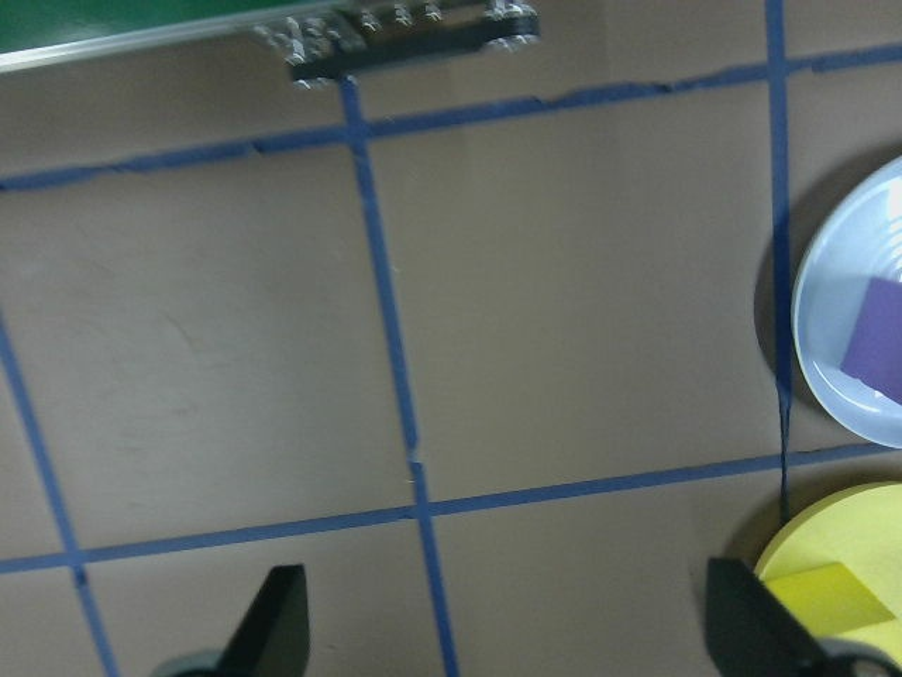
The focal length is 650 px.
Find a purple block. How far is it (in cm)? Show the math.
Pixel: (871, 360)
Edge pixels: (871, 279), (871, 387)
Apparent size = 387 - 279 = 108 px
True size: about 6.6 cm
Distance = focal length * true size / apparent size = 650 * 6.6 / 108 = 39.7 cm
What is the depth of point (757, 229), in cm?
39.4
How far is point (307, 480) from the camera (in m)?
0.430
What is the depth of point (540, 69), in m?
0.367
